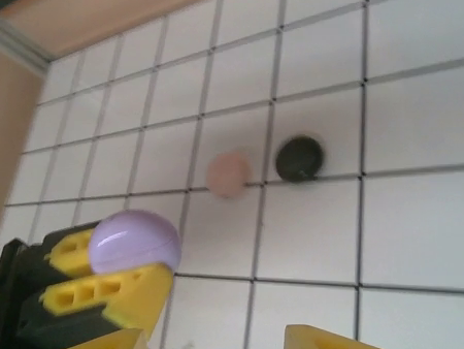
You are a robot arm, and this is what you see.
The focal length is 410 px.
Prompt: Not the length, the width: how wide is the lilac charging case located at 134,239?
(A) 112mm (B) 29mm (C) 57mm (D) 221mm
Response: (B) 29mm

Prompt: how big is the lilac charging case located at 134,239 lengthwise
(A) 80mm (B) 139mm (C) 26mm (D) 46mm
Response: (D) 46mm

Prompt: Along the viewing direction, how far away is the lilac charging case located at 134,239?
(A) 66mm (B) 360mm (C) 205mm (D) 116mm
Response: (C) 205mm

